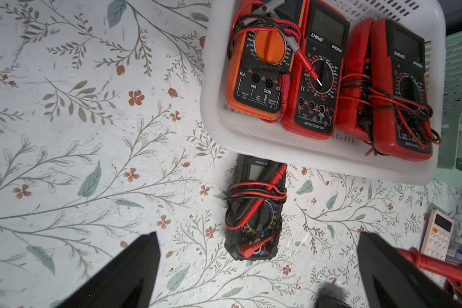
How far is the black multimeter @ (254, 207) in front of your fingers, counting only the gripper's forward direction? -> 12cm
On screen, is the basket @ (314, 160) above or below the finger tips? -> Above
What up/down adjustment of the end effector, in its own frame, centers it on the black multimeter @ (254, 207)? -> Down 11cm
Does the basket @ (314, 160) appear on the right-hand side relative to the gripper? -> Yes
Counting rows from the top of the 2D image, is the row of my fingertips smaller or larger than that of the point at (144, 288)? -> Smaller
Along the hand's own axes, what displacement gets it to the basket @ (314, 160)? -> Right 6cm, down 4cm, forward 11cm
